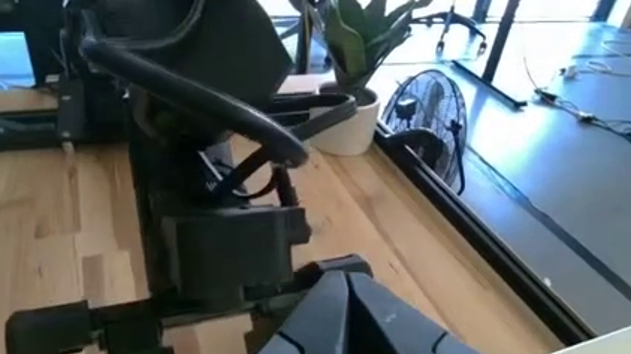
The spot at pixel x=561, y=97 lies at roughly 3.31 metres from the camera.
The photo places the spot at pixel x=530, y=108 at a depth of 3.13 metres.
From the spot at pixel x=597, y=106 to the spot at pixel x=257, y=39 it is 3.61 metres.
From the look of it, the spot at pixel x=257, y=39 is 0.21 metres from the camera.
